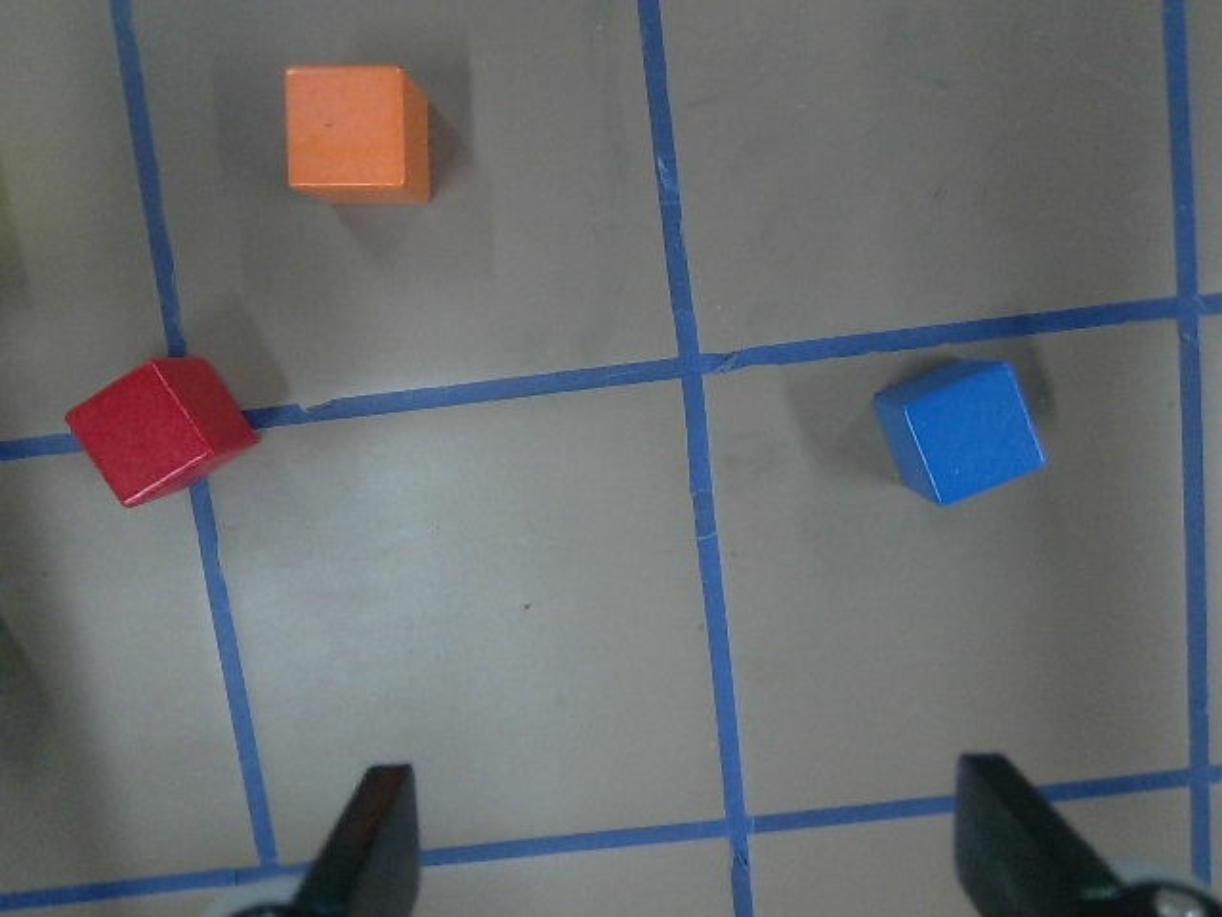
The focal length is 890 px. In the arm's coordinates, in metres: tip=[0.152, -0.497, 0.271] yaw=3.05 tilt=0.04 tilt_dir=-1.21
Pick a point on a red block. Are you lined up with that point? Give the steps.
Red block: at (163, 425)
Where the gripper would land: (650, 532)
Gap right in the picture ~ -0.210 m
Gap up in the picture ~ 0.060 m
Picture right, in the arm's axes = (cos(yaw), sin(yaw)) = (cos(3.05), sin(3.05)) = (-0.996, 0.091)
Picture up, in the arm's axes = (-sin(yaw), cos(yaw)) = (-0.091, -0.996)
Move = gap right * picture right + gap up * picture up = -0.210 * (-0.996, 0.091) + 0.060 * (-0.091, -0.996) = (0.204, -0.079) m
Goal = tip + move = (0.152, -0.497) + (0.204, -0.079) = (0.356, -0.576) m
Distance to move = sqrt(0.204**2 + (-0.079)**2) = 0.219 m
Lined up (within 0.02 m)? 0.219 >= 0.02, so no
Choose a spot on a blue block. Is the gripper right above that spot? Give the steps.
Blue block: at (957, 425)
Where the gripper would land: (650, 532)
Gap right in the picture ~ 0.131 m
Gap up in the picture ~ 0.051 m
Picture right, in the arm's axes = (cos(yaw), sin(yaw)) = (cos(3.05), sin(3.05)) = (-0.996, 0.091)
Picture up, in the arm's axes = (-sin(yaw), cos(yaw)) = (-0.091, -0.996)
Move = gap right * picture right + gap up * picture up = 0.131 * (-0.996, 0.091) + 0.051 * (-0.091, -0.996) = (-0.135, -0.039) m
Goal = tip + move = (0.152, -0.497) + (-0.135, -0.039) = (0.017, -0.536) m
Distance to move = sqrt((-0.135)**2 + (-0.039)**2) = 0.141 m
Lined up (within 0.02 m)? 0.141 >= 0.02, so no
